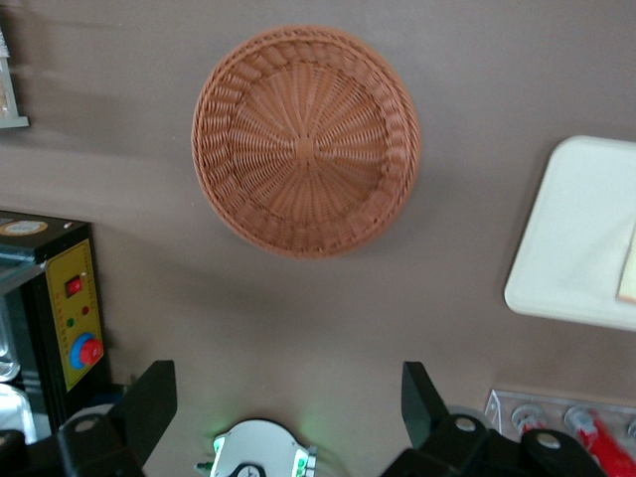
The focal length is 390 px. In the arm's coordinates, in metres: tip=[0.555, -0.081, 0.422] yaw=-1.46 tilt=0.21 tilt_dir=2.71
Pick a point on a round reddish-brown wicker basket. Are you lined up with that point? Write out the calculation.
Round reddish-brown wicker basket: at (305, 129)
Spot straight below the gripper: (340, 184)
Gap right in the image ≈ -0.048 m
Gap up in the image ≈ 0.075 m
Image right, in the arm's axes = (cos(yaw), sin(yaw)) = (cos(-1.46), sin(-1.46)) = (0.111, -0.994)
Image up, in the arm's axes = (-sin(yaw), cos(yaw)) = (0.994, 0.111)
Move = gap right × image right + gap up × image up = -0.048 × (0.111, -0.994) + 0.075 × (0.994, 0.111) = (0.069, 0.056) m
Target = tip + move = (0.555, -0.081) + (0.069, 0.056) = (0.624, -0.025) m
Distance to move = √(0.069² + 0.056²) = 0.089 m
Lined up (within 0.02 m)? 0.089 ≥ 0.02, so no
